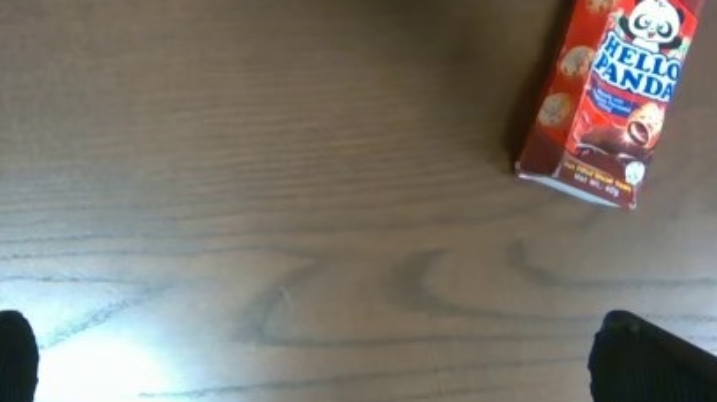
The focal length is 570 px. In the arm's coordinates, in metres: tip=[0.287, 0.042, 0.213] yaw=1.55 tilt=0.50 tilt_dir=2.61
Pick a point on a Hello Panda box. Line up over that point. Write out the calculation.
Hello Panda box: pixel (622, 55)
Spot straight below the gripper: (206, 215)
Gap right in the image ≈ 0.231 m
Gap up in the image ≈ 0.091 m
Image right, in the arm's axes = (cos(yaw), sin(yaw)) = (cos(1.55), sin(1.55)) = (0.021, 1.000)
Image up, in the arm's axes = (-sin(yaw), cos(yaw)) = (-1.000, 0.021)
Move = gap right × image right + gap up × image up = 0.231 × (0.021, 1.000) + 0.091 × (-1.000, 0.021) = (-0.086, 0.233) m
Target = tip + move = (0.287, 0.042) + (-0.086, 0.233) = (0.201, 0.275) m
Distance to move = √((-0.086)² + 0.233²) = 0.248 m
Lined up before the move (within 0.02 m)? 0.248 ≥ 0.02, so no
